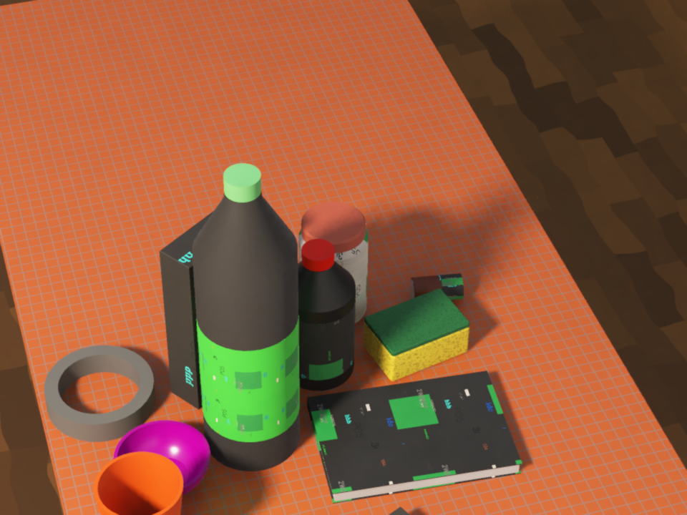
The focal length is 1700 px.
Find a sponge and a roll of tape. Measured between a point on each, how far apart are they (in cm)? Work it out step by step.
Sponge: at (416, 334), depth: about 161.2 cm
Roll of tape: at (105, 421), depth: about 154.8 cm
Offset across the image: about 29.6 cm
Depth offset = 161.2 - 154.8 = 6.4 cm
Straight-line distance = sqrt(offset across the image^2 + depth offset^2) = sqrt(29.6^2 + 6.4^2) = 30.3 cm
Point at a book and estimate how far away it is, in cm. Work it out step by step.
Pixel: (412, 436)
Edge pixels: (319, 450), (505, 420)
Apparent size = sqrt((505 - 319)^2 + (450 - 420)^2) = 188 px
Physical size: about 17.6 cm
Depth = focal length * physical size / apparent size = 1700 * 17.6 / 188 = 159.1 cm
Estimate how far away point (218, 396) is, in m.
1.482
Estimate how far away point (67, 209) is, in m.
1.804
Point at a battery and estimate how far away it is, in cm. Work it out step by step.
Pixel: (439, 282)
Edge pixels: (411, 286), (463, 286)
Apparent size = 463 - 411 = 52 px
Physical size: about 5.2 cm
Depth = focal length * physical size / apparent size = 1700 * 5.2 / 52 = 170.0 cm
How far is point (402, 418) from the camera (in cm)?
156.8
